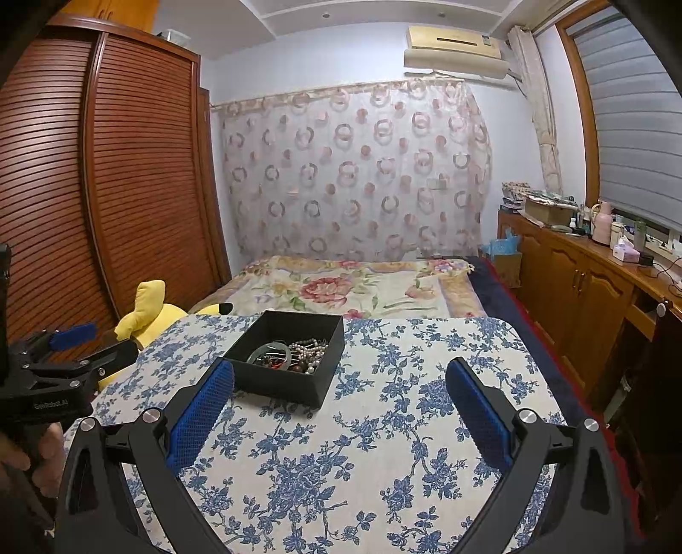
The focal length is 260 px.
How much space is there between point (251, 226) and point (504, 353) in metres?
2.306

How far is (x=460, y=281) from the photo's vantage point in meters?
1.201

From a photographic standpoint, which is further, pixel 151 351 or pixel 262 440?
pixel 151 351

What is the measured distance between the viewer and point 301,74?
168.4 cm

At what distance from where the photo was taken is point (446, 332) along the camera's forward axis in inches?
15.87

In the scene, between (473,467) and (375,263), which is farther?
(375,263)

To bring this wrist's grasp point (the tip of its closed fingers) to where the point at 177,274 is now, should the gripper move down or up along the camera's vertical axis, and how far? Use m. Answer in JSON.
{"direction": "up", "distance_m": 0.098}

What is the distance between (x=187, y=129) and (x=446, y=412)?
154.9 cm

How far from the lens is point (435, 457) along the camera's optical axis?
0.692ft

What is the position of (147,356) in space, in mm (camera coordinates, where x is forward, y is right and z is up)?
(393, -368, -131)

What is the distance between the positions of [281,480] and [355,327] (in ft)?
0.930

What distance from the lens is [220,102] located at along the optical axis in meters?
1.829

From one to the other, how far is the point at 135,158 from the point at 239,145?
1.442m

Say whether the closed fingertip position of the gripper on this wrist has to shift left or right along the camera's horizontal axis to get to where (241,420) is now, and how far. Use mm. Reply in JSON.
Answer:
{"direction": "left", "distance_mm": 120}

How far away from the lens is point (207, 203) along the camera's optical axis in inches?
50.86

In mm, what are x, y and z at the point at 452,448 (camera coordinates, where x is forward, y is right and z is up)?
(215, 116, -166)

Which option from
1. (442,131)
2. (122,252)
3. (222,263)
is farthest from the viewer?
(442,131)

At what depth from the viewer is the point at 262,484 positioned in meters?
0.196

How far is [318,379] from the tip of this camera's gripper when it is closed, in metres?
0.169

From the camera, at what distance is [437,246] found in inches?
83.15

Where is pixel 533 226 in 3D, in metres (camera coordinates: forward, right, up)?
(1.393, 1.316, 0.414)

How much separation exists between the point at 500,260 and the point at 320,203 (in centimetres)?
148.1

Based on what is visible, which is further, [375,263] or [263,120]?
[263,120]

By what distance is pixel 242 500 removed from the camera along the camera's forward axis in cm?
17.7

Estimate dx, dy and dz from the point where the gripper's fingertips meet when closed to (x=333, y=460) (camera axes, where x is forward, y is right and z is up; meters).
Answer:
(0.095, -0.007, -0.137)

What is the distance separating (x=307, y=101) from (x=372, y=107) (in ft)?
1.773

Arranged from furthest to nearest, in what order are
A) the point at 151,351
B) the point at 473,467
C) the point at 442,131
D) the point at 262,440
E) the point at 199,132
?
the point at 442,131 → the point at 199,132 → the point at 151,351 → the point at 262,440 → the point at 473,467
